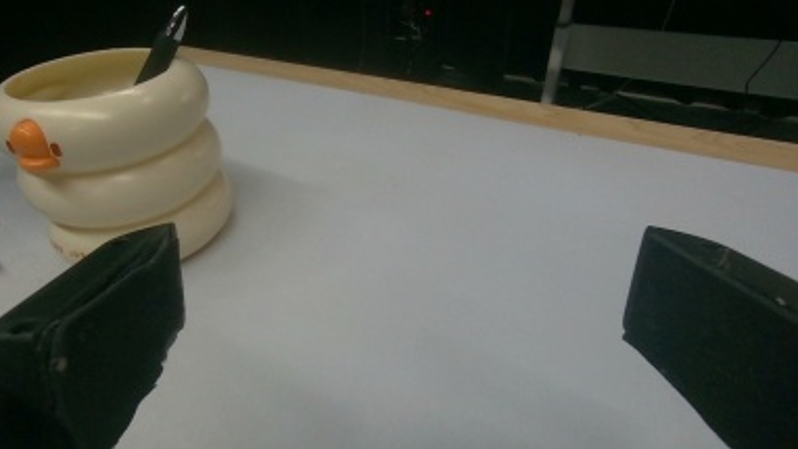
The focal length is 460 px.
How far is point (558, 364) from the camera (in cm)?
19.2
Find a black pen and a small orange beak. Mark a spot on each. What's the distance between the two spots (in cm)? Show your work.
Black pen: at (168, 40), depth ≈ 21.0 cm
Small orange beak: at (38, 153), depth ≈ 18.8 cm
Gap in the image plane ≈ 7.2 cm
Depth gap = 21.0 - 18.8 = 2.2 cm
Straight-line distance = √(gap in the image plane² + depth gap²) = √(7.2² + 2.2²) = 7.5 cm
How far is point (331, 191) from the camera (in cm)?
30.9
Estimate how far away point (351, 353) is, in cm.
20.1
